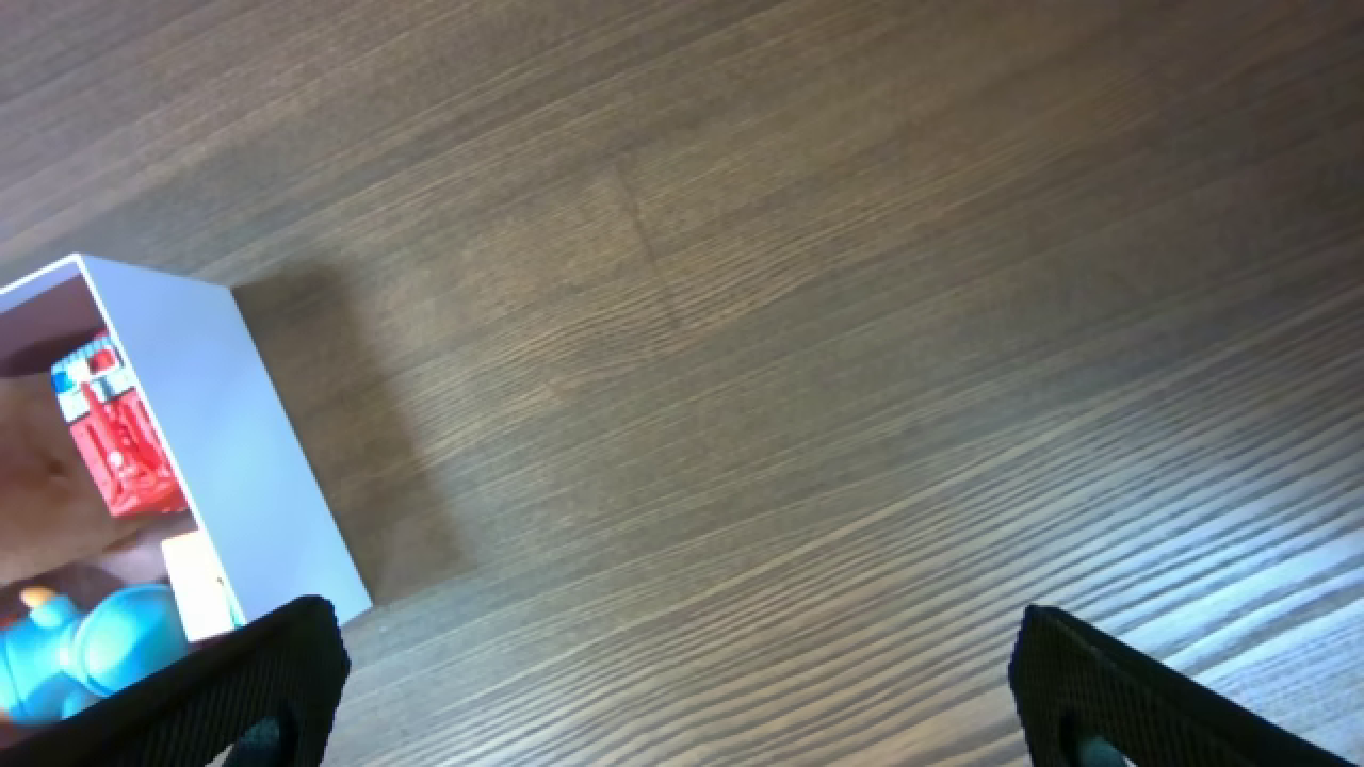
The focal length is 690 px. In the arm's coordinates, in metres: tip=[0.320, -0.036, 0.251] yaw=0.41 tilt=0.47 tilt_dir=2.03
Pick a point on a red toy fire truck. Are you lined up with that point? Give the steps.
Red toy fire truck: at (92, 376)
Where the gripper would land: (690, 467)
Gap right in the picture ≈ -0.261 m
Gap up in the picture ≈ 0.042 m
Picture right, in the arm's axes = (cos(yaw), sin(yaw)) = (cos(0.41), sin(0.41)) = (0.917, 0.399)
Picture up, in the arm's axes = (-sin(yaw), cos(yaw)) = (-0.399, 0.917)
Move = gap right × picture right + gap up × picture up = -0.261 × (0.917, 0.399) + 0.042 × (-0.399, 0.917) = (-0.256, -0.066) m
New position = tip + move = (0.320, -0.036) + (-0.256, -0.066) = (0.064, -0.102) m
Distance to move = √((-0.256)² + (-0.066)²) = 0.264 m
Lined up (within 0.02 m)? 0.264 ≥ 0.02, so no
